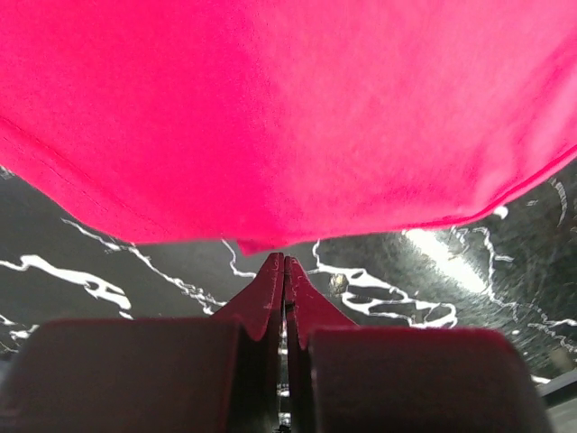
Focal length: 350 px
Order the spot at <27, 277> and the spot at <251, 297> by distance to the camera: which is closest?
spot at <251, 297>

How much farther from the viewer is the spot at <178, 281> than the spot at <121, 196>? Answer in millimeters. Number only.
41

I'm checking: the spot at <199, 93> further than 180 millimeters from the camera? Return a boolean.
false

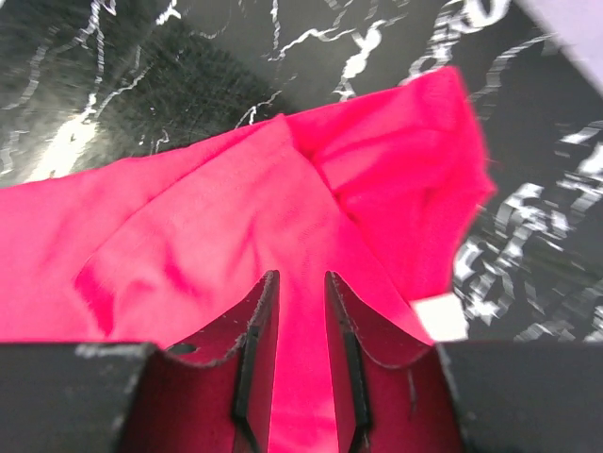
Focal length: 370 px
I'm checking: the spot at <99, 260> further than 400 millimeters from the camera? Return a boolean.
false

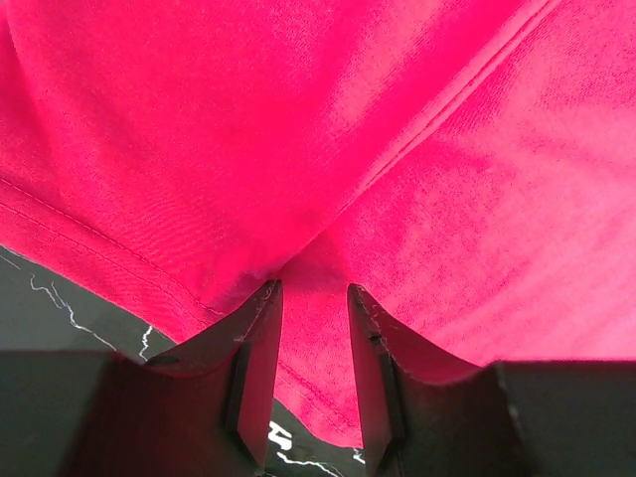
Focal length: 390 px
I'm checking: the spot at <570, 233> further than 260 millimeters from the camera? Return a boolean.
false

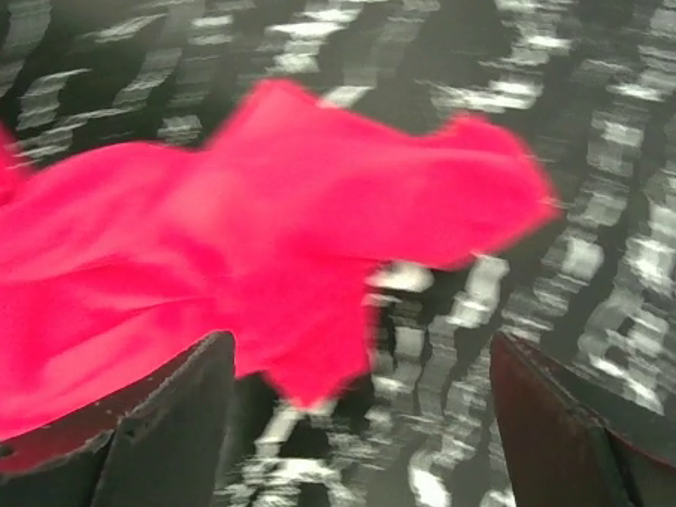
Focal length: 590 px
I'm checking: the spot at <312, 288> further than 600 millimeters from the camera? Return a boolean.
false

